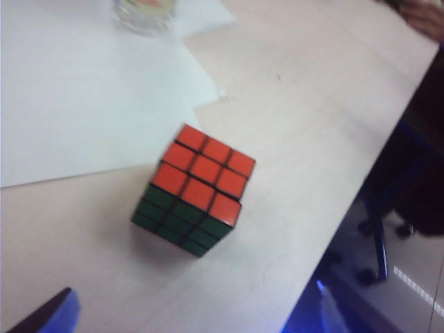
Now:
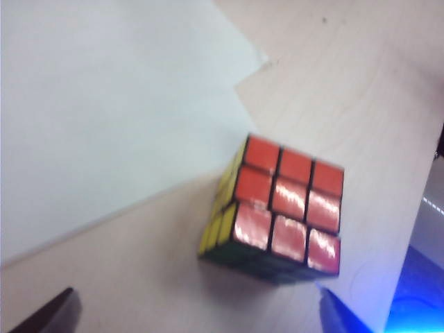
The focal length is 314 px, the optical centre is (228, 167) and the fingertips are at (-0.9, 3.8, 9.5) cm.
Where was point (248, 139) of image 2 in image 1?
[184, 127]
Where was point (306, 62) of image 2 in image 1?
[257, 102]
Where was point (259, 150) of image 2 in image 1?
[190, 134]
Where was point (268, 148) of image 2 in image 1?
[197, 135]
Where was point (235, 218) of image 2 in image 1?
[158, 172]
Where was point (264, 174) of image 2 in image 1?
[190, 150]
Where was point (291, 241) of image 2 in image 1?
[198, 195]
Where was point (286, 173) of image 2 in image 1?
[208, 153]
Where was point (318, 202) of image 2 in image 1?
[228, 177]
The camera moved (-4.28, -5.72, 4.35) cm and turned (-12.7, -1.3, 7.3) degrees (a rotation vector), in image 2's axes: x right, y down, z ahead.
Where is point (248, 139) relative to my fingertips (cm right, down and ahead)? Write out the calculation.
Same point in image 1: (184, 127)
Lens distortion: small
With the camera's turn undone = (184, 127) rotated by (12.7, 1.3, -7.3) degrees = (180, 59)
Shift in y = 59 - 139 = -80 px
Pixels from centre = 59 - 167 = -108 px
Depth = (focal length * move down - pixels from centre * move ahead) / shift = (314 * (-5.72) - (-108) * 4.35) / (-80) = (-1796.08 - (-469.8)) / (-80) = -1326.28 / (-80) = 16.6 cm
Right of the camera = (x - centre x) * depth / focal length = (248 - 228) * 16.6 / 314 = 1.1 cm
Down from the camera = (y - centre y) * depth / focal length = (139 - 167) * 16.6 / 314 = -1.5 cm
From the fingertips = (right, down, depth) - fingertips = (1.1, -1.5, 16.6) - (-0.9, 3.8, 9.5) = (2.0, -5.3, 7.1) cm
Would closing now pinch that exact spot? no
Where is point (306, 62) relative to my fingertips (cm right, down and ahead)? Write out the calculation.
Same point in image 1: (257, 102)
Lens distortion: small
With the camera's turn undone = (257, 102) rotated by (12.7, 1.3, -7.3) degrees = (253, 21)
Shift in x = 253 - 306 = -53 px
Pixels from centre = 253 - 228 = 25 px
Depth = (focal length * move right - pixels from centre * move ahead) / shift = (314 * (-4.28) - 25 * 4.35) / (-53) = (-1343.92 - 108.75) / (-53) = -1452.67 / (-53) = 27.4 cm
Right of the camera = (x - centre x) * depth / focal length = (306 - 228) * 27.4 / 314 = 6.8 cm
Down from the camera = (y - centre y) * depth / focal length = (62 - 167) * 27.4 / 314 = -9.2 cm
From the fingertips = (right, down, depth) - fingertips = (6.8, -9.2, 27.4) - (-0.9, 3.8, 9.5) = (7.7, -13.0, 17.9) cm
Would closing now pinch that exact spot? no
